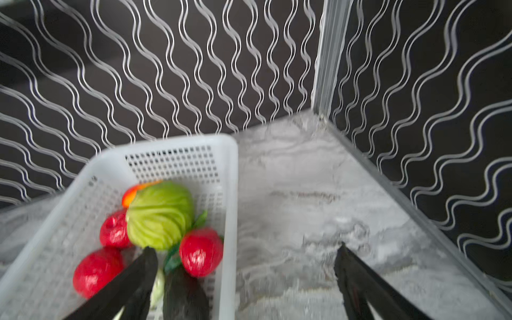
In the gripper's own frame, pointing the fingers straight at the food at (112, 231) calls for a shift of 8.0 inches left and 5.3 inches down.
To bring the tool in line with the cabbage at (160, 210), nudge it left.
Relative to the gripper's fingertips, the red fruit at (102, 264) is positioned 7.5 inches left, 5.6 inches down and 3.6 inches forward.
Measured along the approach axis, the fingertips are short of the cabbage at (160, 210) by 5.2 inches.
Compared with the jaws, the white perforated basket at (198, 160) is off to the left.
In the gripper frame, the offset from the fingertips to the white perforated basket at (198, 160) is 3.4 inches left, 2.7 inches down and 9.1 inches forward.
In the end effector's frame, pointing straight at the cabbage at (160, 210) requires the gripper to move down.
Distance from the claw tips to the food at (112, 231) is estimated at 11.0 inches.
